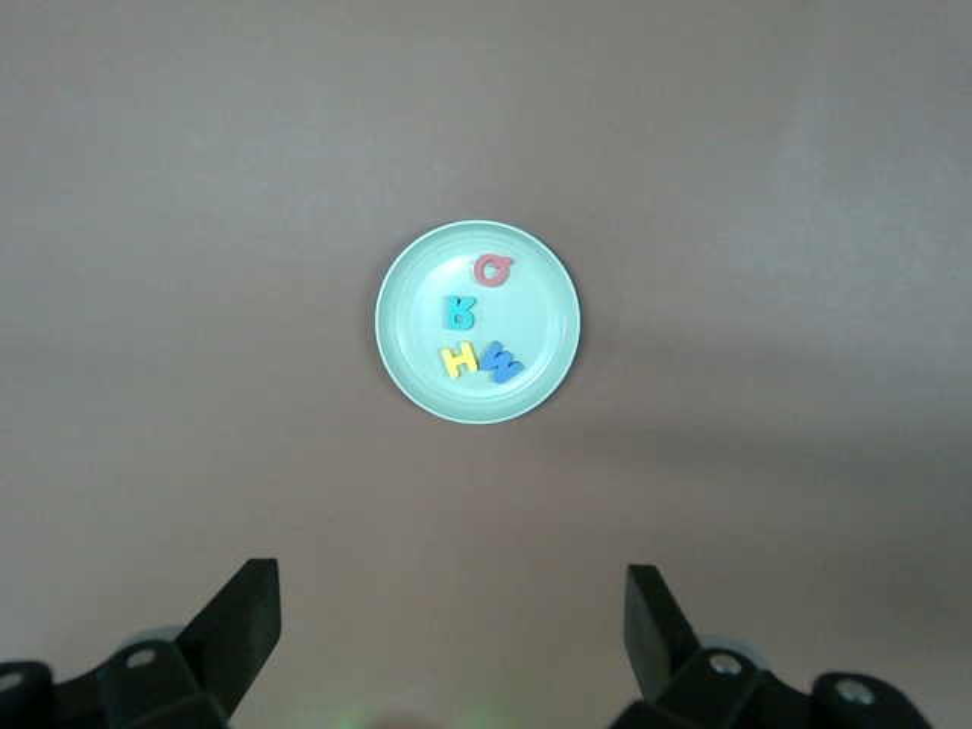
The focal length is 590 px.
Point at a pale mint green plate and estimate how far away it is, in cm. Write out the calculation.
Location: (532, 312)
Edge pixels: (375, 321), (579, 321)
Size in pixels = 579 - 375 = 204 px
Actual size ~ 19.9 cm
Distance = focal length * actual size / size in pixels = 590 * 19.9 / 204 = 57.6 cm
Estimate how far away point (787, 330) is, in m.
0.594
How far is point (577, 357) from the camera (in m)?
0.603
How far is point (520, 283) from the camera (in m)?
0.585
